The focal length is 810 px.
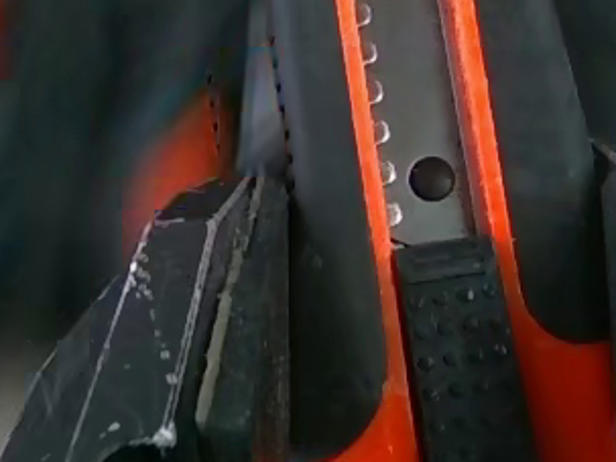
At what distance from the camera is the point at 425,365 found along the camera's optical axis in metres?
0.089

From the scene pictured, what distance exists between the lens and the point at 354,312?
0.091 m

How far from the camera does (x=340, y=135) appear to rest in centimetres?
9.5

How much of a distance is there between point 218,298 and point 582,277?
1.74 inches

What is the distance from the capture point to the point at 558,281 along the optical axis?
0.091m

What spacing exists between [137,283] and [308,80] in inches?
1.52

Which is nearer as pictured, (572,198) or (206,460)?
(206,460)

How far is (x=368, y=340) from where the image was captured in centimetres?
9.0

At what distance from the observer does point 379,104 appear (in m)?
0.096

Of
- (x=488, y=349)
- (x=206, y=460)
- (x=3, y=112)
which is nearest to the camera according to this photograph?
(x=206, y=460)

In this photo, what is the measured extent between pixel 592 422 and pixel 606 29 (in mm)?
126

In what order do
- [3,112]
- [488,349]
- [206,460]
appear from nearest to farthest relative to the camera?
1. [206,460]
2. [488,349]
3. [3,112]

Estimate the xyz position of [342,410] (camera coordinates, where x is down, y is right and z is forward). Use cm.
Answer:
(1.9, 0.4, 9.0)

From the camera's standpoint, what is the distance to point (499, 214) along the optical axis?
93 mm

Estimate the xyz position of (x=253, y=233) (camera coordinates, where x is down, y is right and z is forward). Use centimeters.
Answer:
(0.0, -0.5, 8.2)

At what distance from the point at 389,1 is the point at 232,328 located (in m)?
0.051

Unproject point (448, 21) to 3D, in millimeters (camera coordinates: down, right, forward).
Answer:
(-26, 18, 98)

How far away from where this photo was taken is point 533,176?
0.093m

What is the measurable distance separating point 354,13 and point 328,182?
0.022 meters

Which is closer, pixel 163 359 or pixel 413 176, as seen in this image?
pixel 163 359

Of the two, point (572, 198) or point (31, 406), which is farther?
point (572, 198)

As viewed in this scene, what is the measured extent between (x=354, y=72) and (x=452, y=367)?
37 millimetres

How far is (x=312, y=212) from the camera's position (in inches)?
3.70
